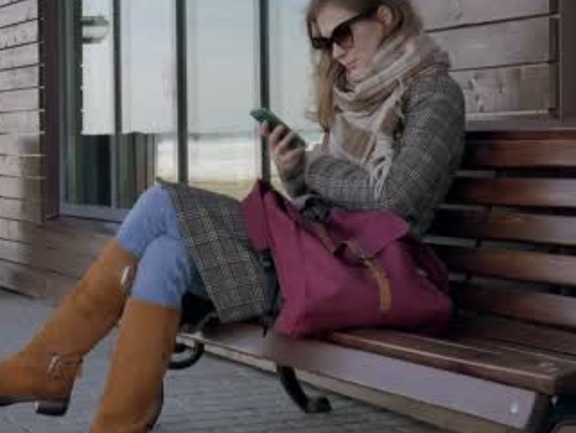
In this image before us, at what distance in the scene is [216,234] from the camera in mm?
3139

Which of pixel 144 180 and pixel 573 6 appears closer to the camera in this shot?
pixel 573 6

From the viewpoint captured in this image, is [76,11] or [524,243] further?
[76,11]

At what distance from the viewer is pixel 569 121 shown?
10.6ft

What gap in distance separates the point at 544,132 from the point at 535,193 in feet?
0.55

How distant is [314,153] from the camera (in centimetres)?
345

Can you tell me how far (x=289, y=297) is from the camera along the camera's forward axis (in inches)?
116

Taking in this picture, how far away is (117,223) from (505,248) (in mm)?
3715

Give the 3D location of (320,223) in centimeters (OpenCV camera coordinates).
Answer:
(7, 2, 306)

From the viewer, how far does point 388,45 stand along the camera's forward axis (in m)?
3.31

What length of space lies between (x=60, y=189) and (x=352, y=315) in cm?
474

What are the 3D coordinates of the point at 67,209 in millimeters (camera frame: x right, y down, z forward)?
(-1148, -38, 7368)

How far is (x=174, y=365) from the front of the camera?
3858 mm

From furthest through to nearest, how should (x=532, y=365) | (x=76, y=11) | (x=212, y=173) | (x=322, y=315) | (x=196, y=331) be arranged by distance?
(x=76, y=11) → (x=212, y=173) → (x=196, y=331) → (x=322, y=315) → (x=532, y=365)

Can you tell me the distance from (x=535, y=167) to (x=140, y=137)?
12.3 ft

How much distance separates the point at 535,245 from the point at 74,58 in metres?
4.56

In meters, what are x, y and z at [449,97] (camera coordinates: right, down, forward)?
(0.37, -0.27, 3.19)

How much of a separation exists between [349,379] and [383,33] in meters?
1.02

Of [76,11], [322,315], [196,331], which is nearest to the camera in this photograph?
[322,315]

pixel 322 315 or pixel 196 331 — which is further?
pixel 196 331

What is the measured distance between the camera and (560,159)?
10.0ft

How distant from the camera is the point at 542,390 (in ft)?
7.02

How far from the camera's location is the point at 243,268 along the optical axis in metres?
3.15
